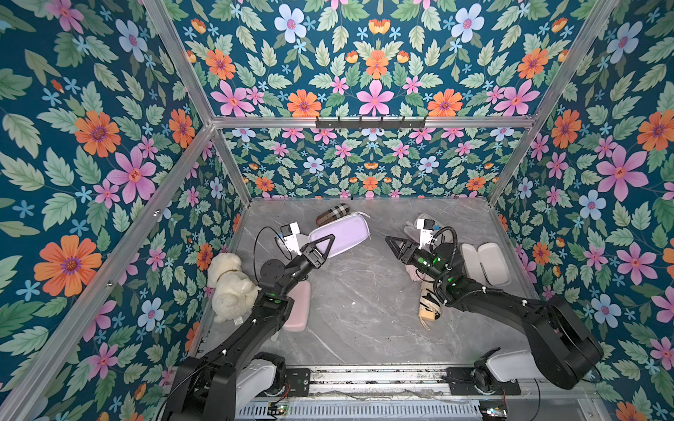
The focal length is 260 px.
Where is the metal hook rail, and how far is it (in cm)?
(338, 124), 93.6 cm
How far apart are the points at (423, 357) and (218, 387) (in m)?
0.600
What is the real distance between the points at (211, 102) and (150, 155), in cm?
31.9
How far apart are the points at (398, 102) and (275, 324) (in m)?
0.802
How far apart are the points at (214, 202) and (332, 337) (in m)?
0.689
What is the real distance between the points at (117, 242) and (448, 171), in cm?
114.6
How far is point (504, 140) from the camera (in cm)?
103.2
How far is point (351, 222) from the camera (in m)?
0.748
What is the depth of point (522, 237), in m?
1.064
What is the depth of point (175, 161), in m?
0.794
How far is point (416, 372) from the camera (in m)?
0.778
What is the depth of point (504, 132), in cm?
100.6
